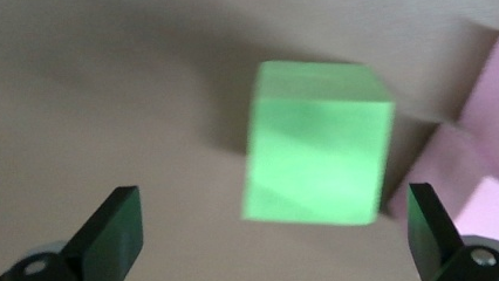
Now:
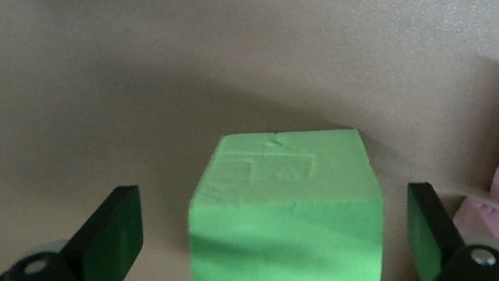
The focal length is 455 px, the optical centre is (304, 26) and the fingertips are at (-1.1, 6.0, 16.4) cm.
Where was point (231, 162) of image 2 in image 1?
[275, 77]
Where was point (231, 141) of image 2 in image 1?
[272, 65]
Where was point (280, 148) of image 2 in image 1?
[310, 72]
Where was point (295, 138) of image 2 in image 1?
[321, 66]
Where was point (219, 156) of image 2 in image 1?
[265, 73]
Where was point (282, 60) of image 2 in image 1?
[313, 7]
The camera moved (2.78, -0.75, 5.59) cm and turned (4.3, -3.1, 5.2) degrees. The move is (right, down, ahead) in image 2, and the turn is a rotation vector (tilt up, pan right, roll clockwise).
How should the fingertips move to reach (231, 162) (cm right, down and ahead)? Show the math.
Match in image 1: (275, 77)
Lens distortion: small
Corrected for the turn = (275, 77) rotated by (-4.3, 3.1, -5.2) degrees = (306, 113)
Shift in x = 306 - 231 = 75 px
Pixels from centre = 306 - 304 = 2 px
Depth = (focal length * move right - pixels from centre * move ahead) / shift = (455 * 2.78 - 2 * 5.59) / 75 = (1264.9 - 11.18) / 75 = 1253.72 / 75 = 16.7 cm
Right of the camera = (x - centre x) * depth / focal length = (231 - 304) * 16.7 / 455 = -2.7 cm
Down from the camera = (y - centre y) * depth / focal length = (162 - 26) * 16.7 / 455 = 5.0 cm
From the fingertips = (right, down, depth) - fingertips = (-2.7, 5.0, 16.7) - (-1.1, 6.0, 16.4) = (-1.6, -1.0, 0.3) cm
Between the fingers? yes
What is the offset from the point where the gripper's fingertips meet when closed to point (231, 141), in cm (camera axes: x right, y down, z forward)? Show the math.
Match in image 1: (272, 65)
Lens distortion: small
Corrected for the turn = (272, 65) rotated by (-4.3, 3.1, -5.2) degrees = (302, 101)
Shift in x = 302 - 231 = 71 px
Pixels from centre = 302 - 304 = -2 px
Depth = (focal length * move right - pixels from centre * move ahead) / shift = (455 * 2.78 - (-2) * 5.59) / 71 = (1264.9 - (-11.18)) / 71 = 1276.08 / 71 = 18.0 cm
Right of the camera = (x - centre x) * depth / focal length = (231 - 304) * 18.0 / 455 = -2.9 cm
Down from the camera = (y - centre y) * depth / focal length = (141 - 26) * 18.0 / 455 = 4.5 cm
From the fingertips = (right, down, depth) - fingertips = (-2.9, 4.5, 18.0) - (-1.1, 6.0, 16.4) = (-1.8, -1.5, 1.6) cm
Between the fingers? no
